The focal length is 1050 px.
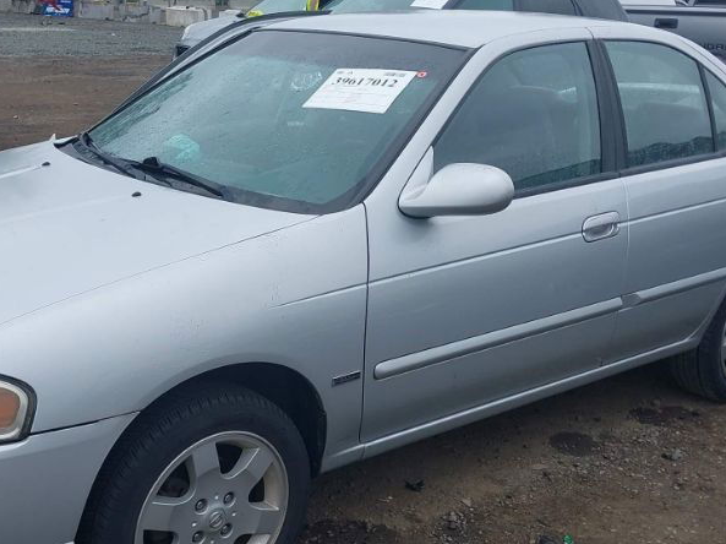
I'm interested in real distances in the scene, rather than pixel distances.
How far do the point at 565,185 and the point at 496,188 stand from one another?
714 millimetres

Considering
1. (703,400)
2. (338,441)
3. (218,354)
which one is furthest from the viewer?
(703,400)

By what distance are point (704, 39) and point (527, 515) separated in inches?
360

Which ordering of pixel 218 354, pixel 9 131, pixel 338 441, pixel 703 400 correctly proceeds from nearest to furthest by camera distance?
pixel 218 354 < pixel 338 441 < pixel 703 400 < pixel 9 131

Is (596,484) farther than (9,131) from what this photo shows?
No

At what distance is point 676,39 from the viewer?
4511 millimetres

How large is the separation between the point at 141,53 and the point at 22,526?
64.2 ft

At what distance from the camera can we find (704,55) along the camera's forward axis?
463 cm

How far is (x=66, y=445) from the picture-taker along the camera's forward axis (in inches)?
97.6

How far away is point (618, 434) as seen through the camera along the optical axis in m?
4.49

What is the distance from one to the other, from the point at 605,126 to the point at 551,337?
0.84 meters

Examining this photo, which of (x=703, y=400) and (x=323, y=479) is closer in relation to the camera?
(x=323, y=479)

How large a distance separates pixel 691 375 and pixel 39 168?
292cm

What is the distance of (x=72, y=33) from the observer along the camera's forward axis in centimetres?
2721

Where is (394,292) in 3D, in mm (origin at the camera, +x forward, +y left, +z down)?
(3176, -93, 61)

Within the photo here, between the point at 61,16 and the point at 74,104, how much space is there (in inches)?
1001

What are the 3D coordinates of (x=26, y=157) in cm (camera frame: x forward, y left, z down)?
(387, 126, -43)

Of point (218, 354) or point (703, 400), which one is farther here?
point (703, 400)

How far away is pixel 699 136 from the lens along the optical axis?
175 inches

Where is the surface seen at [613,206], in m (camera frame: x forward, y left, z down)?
(3.90, -0.90, -0.23)

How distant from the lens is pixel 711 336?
464 cm

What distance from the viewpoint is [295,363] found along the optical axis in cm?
294

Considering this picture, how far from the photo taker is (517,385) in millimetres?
3757
